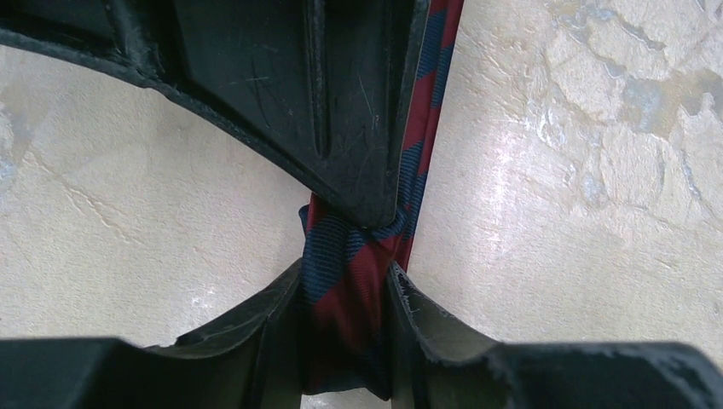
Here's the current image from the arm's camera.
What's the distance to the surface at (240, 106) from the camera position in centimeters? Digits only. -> 9.6
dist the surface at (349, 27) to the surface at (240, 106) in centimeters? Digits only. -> 3.4
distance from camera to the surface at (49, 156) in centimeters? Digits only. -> 15.7
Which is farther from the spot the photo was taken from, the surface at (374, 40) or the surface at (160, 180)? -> surface at (160, 180)
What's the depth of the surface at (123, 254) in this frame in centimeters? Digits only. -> 15.6
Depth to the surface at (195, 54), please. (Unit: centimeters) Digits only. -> 8.6
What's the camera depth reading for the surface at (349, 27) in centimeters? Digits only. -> 9.1
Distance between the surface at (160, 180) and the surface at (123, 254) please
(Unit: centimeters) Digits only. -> 3.5
